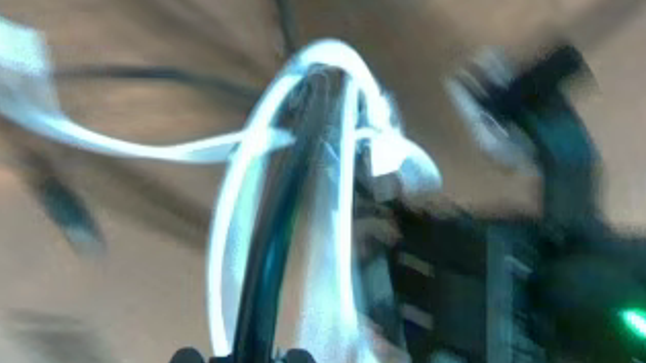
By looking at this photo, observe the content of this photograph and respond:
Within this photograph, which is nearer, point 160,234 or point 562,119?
point 562,119

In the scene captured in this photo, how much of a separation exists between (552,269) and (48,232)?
0.689 feet

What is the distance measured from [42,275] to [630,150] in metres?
0.55

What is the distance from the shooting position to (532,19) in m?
0.58

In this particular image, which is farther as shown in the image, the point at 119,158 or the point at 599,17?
the point at 599,17

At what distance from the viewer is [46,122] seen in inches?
11.66

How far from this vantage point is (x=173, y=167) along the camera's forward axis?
0.34 meters

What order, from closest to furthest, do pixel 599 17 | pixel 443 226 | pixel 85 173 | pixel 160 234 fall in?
pixel 443 226
pixel 85 173
pixel 160 234
pixel 599 17

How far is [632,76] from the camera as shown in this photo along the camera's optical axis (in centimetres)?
67.8

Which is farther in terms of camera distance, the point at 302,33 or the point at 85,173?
the point at 302,33

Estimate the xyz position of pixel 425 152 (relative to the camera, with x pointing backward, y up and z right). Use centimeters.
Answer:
(-46.5, 2.0, 6.8)

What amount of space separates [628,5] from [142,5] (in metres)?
0.55

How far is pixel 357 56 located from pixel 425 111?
0.222 feet

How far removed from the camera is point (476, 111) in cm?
28.1

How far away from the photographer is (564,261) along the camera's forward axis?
25.4 cm

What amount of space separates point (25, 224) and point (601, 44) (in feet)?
1.82

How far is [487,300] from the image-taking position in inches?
9.61

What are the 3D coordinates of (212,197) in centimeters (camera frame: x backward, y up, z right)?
(-34.9, -0.9, -5.9)

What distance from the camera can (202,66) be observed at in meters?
0.36

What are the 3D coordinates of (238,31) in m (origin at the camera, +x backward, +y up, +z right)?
(-0.377, 0.086, -0.049)

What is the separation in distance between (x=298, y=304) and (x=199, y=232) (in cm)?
6.3

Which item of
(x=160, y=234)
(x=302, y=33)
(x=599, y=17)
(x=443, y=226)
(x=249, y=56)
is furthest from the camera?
(x=599, y=17)

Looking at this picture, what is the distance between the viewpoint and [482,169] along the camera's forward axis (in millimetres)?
502
